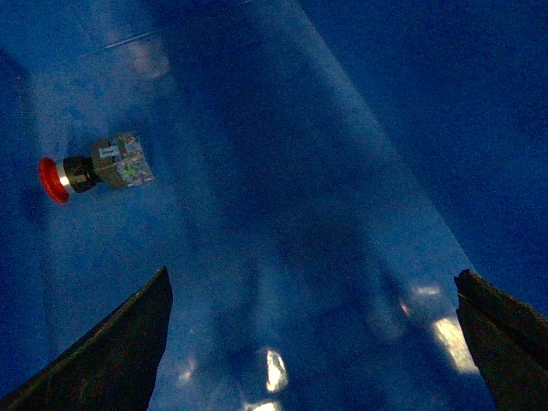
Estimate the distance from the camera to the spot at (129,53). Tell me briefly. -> Maybe 0.374 m.
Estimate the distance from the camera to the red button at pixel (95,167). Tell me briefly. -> Maybe 0.273 m.
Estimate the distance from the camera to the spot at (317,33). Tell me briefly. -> Maybe 0.369 m.
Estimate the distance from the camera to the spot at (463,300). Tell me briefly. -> Maybe 0.100 m.
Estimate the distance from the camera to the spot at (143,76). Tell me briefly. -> Maybe 0.362 m.
